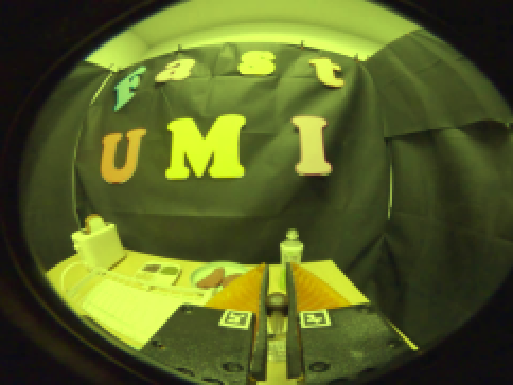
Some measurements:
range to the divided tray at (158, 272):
46.7 cm.
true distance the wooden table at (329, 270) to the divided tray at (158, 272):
60.6 cm.
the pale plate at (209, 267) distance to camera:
54.0 cm.
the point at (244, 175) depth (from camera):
68.4 cm.
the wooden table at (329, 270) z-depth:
50.5 cm.
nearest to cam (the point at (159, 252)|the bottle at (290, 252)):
The bottle at (290, 252).
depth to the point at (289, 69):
67.5 cm.
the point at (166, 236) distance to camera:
67.5 cm.
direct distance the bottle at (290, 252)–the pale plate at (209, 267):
32.4 cm.
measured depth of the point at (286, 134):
68.4 cm.
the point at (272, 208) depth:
68.5 cm.
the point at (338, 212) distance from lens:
68.8 cm.
